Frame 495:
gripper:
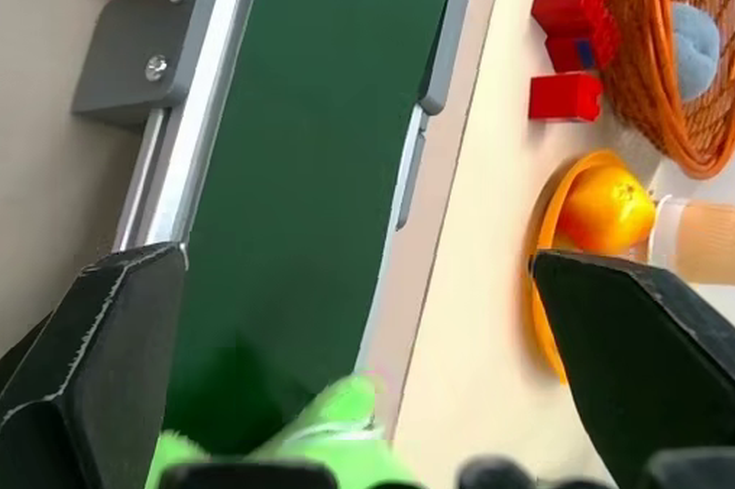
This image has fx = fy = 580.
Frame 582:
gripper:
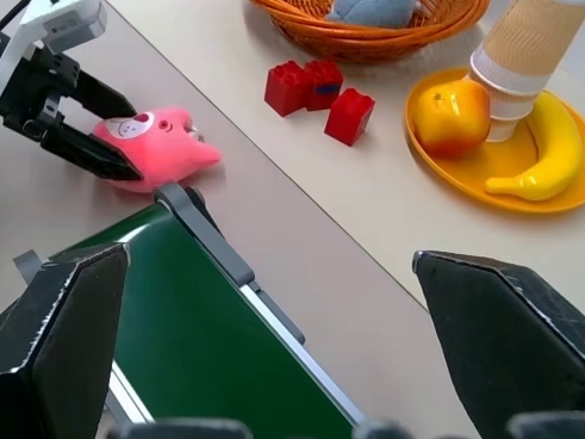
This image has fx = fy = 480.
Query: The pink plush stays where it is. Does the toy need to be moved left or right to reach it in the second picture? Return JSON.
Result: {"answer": "left"}
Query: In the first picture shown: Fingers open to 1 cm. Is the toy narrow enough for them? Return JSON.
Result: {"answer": false}
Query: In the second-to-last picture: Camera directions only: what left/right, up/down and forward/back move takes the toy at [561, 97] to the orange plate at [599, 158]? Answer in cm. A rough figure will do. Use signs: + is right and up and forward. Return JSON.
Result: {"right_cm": 5, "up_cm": -3, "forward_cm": 6}
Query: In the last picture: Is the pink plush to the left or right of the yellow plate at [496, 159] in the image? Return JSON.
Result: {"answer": "left"}
